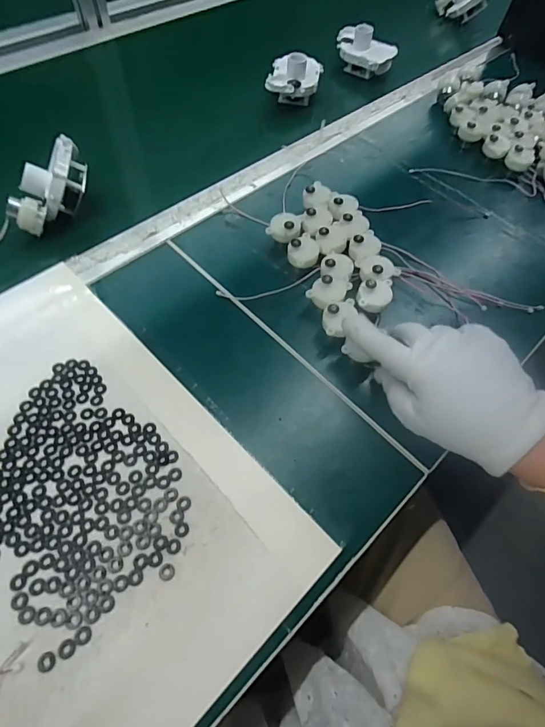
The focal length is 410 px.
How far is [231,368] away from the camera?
1.225ft

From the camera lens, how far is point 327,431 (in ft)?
1.14

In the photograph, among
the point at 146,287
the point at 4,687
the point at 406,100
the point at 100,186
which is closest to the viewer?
the point at 4,687

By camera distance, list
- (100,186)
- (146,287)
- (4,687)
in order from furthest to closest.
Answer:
(100,186), (146,287), (4,687)

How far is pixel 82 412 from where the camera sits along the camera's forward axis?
34.2cm

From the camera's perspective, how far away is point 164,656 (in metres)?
0.26

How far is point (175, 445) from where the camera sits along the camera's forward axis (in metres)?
0.33

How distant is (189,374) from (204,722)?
0.24 meters

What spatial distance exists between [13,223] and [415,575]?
0.56 m

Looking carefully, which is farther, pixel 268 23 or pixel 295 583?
pixel 268 23

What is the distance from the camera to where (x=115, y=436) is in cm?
33.3

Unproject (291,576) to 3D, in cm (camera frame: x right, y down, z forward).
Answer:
(1.3, 15.0, 28.8)

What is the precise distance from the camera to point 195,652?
10.34 inches

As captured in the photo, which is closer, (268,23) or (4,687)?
(4,687)

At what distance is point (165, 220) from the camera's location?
462 mm

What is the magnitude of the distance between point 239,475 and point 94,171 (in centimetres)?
78.0

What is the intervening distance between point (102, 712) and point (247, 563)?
11.6 cm

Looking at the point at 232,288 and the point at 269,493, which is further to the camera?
the point at 232,288

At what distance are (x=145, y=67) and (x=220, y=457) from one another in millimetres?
837

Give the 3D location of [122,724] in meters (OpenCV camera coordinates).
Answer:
(-0.088, 0.213, 0.243)

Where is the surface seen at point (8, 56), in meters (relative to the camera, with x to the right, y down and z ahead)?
(-0.421, -0.491, 0.658)

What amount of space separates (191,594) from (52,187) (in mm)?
394

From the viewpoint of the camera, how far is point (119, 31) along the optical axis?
691mm
